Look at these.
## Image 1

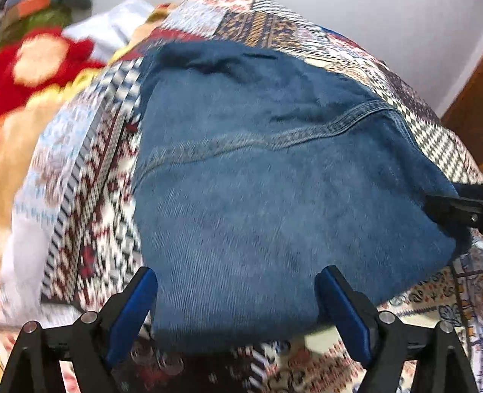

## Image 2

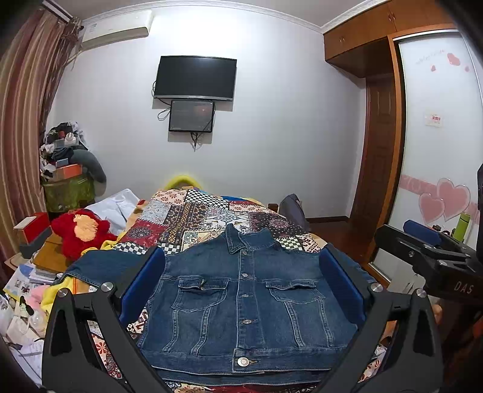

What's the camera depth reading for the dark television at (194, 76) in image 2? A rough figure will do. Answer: 1401 mm.
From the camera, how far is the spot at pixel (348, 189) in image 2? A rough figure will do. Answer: 2229 mm.
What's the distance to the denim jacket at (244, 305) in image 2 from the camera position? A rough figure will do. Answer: 328 mm.
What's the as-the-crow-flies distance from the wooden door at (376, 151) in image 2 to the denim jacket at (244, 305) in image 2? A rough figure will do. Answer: 2314 mm.
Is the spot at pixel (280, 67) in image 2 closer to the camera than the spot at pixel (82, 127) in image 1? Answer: No.
